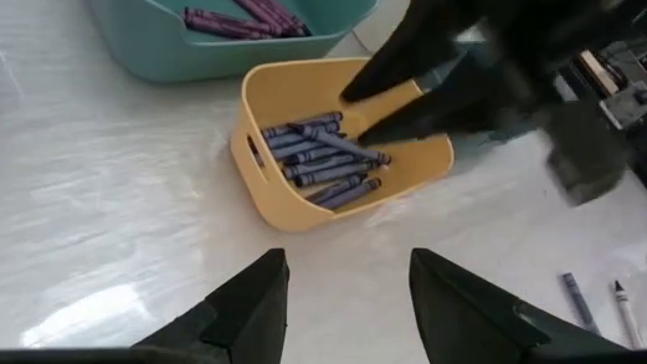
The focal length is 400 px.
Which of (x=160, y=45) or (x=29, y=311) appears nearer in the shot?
(x=29, y=311)

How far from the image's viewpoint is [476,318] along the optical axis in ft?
0.231

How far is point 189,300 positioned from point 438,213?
234mm

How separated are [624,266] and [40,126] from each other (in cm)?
60.1

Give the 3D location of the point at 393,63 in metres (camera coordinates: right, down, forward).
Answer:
(0.039, -0.066, 0.231)

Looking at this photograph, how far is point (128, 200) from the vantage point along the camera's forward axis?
23.2 cm

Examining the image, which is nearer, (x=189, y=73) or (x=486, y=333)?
(x=486, y=333)

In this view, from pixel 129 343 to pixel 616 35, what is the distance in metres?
0.279

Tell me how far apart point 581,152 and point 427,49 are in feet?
0.329

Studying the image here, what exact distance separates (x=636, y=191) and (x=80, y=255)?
0.725 m

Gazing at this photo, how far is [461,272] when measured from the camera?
89 mm

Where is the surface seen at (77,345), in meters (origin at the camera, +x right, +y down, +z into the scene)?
(-0.118, 0.079, 0.185)

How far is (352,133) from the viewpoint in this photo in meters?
0.349

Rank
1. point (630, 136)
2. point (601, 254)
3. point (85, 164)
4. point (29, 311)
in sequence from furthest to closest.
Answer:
1. point (630, 136)
2. point (601, 254)
3. point (85, 164)
4. point (29, 311)

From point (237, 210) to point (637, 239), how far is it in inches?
21.52

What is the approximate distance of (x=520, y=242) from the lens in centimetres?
40.7

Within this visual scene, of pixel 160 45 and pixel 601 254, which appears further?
pixel 601 254

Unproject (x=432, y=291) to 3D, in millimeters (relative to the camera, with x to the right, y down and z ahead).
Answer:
(24, 24, 89)

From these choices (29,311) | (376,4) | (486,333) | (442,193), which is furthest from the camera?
(442,193)

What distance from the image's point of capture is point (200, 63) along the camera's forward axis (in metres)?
0.267

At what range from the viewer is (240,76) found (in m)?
0.323

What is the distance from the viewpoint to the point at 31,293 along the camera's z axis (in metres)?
0.185

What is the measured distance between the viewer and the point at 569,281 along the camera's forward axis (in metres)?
0.412
